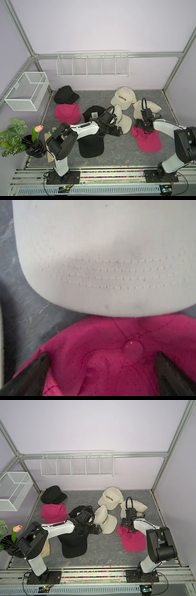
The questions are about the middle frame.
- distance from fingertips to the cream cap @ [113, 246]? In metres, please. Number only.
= 0.08
